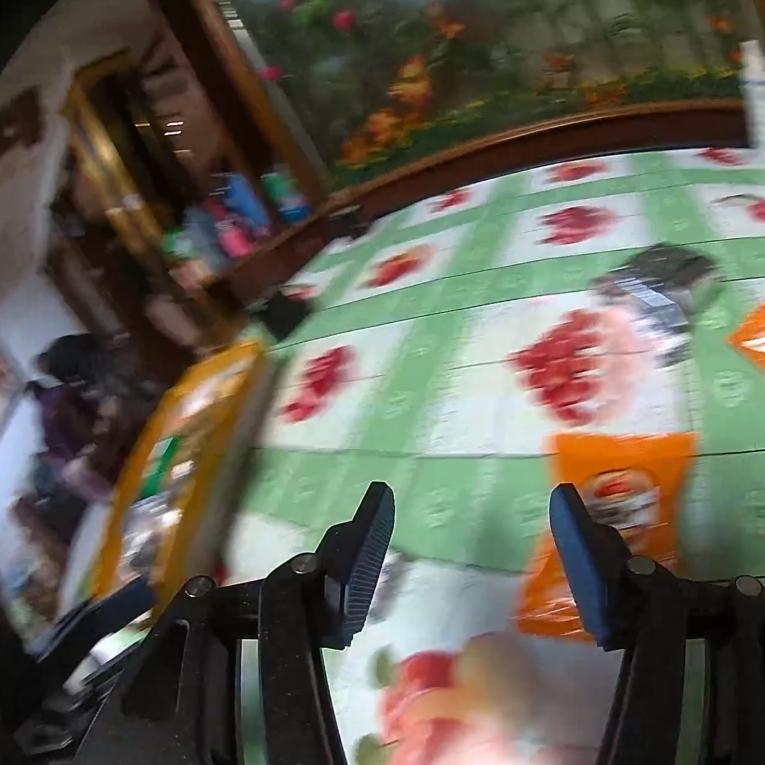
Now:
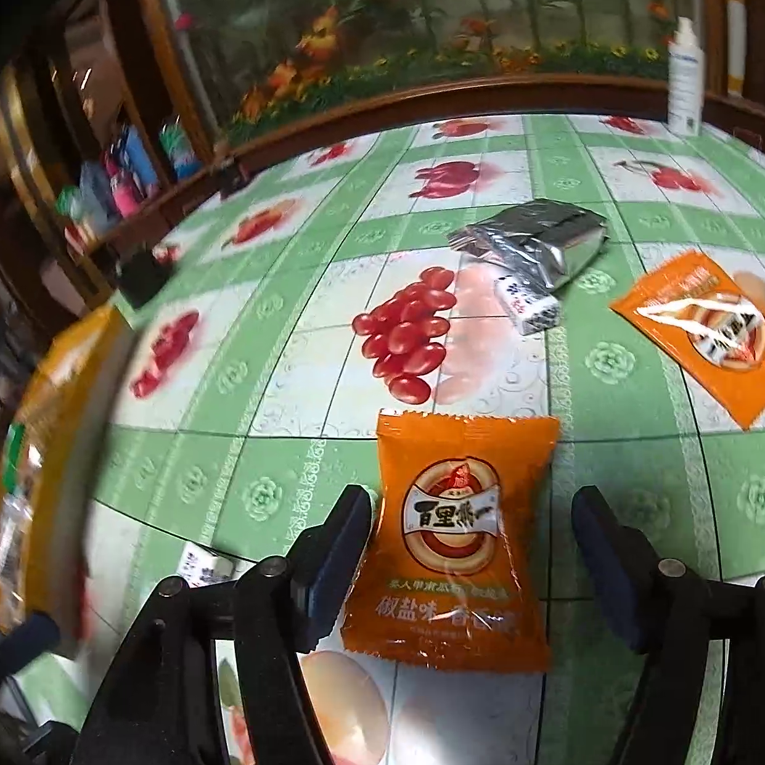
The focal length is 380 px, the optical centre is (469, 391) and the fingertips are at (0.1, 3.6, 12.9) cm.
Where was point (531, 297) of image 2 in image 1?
[665, 335]
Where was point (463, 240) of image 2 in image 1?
[604, 285]
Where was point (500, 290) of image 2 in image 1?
[639, 329]
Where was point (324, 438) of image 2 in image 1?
[495, 456]
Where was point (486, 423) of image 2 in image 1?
[640, 440]
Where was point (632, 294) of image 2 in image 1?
[746, 327]
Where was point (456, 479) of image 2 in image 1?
[618, 485]
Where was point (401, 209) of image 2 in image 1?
[536, 255]
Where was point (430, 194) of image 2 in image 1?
[560, 240]
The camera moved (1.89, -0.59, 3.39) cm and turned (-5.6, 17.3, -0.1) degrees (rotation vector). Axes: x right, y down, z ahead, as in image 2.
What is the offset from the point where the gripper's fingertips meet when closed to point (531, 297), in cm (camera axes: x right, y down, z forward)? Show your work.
In image 1: (665, 335)
Lens distortion: too large to triangulate
Depth ≈ 17.0 cm
Right of the camera ≈ 2.9 cm
Down from the camera ≈ -4.3 cm
From the fingertips = (right, down, depth) − fingertips = (2.9, -4.3, 17.0) − (0.1, 3.6, 12.9) = (2.8, -7.9, 4.1) cm
Between the fingers? no
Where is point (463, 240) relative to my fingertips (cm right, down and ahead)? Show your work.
In image 1: (604, 285)
Lens distortion: too large to triangulate
Depth ≈ 20.3 cm
Right of the camera ≈ -0.3 cm
Down from the camera ≈ -8.6 cm
From the fingertips = (right, down, depth) − fingertips = (-0.3, -8.6, 20.3) − (0.1, 3.6, 12.9) = (-0.4, -12.2, 7.4) cm
Between the fingers? no
